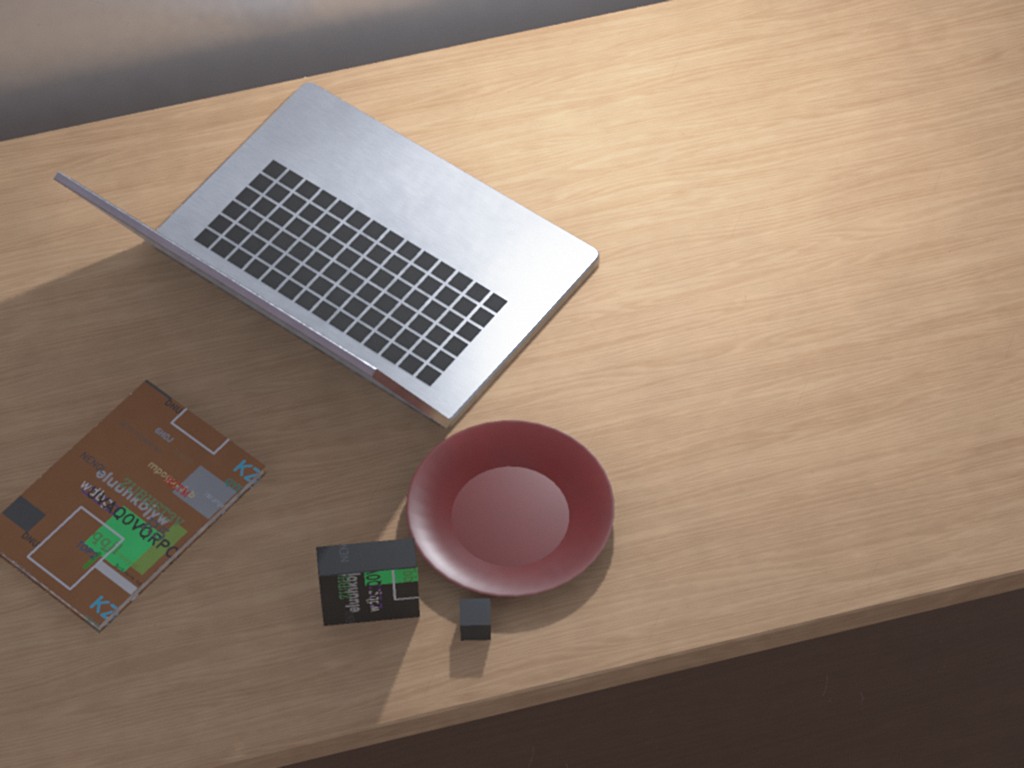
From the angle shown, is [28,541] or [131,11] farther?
[131,11]

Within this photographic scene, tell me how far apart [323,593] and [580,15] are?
726mm

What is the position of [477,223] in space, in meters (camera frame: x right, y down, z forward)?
(-0.031, -0.142, 2.896)

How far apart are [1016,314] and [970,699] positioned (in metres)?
0.863

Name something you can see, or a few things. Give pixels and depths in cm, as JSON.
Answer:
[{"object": "plate", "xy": [510, 508], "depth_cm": 273.7}, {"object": "book", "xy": [124, 504], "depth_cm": 273.3}]

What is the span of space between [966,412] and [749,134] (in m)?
0.349

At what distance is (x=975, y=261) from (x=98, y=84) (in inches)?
31.93

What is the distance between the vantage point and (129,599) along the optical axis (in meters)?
2.690

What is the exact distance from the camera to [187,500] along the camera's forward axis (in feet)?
8.973

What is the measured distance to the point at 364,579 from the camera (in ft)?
8.610

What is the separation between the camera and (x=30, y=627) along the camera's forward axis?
2680 millimetres

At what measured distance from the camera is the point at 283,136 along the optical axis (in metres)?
2.953

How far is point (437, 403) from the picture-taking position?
2.788 metres

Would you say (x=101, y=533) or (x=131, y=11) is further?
(x=131, y=11)

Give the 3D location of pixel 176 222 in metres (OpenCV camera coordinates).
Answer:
(-0.297, -0.143, 2.899)

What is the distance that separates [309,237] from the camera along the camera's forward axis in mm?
2887

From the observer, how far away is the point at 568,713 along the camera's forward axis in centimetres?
360.2
